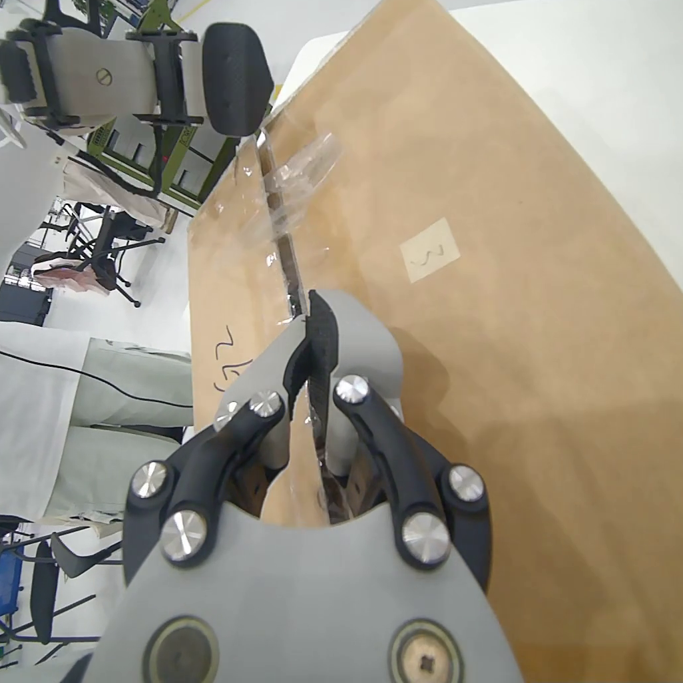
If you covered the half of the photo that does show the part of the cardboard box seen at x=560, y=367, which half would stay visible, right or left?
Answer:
left
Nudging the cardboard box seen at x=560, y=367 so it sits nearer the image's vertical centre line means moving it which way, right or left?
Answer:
left
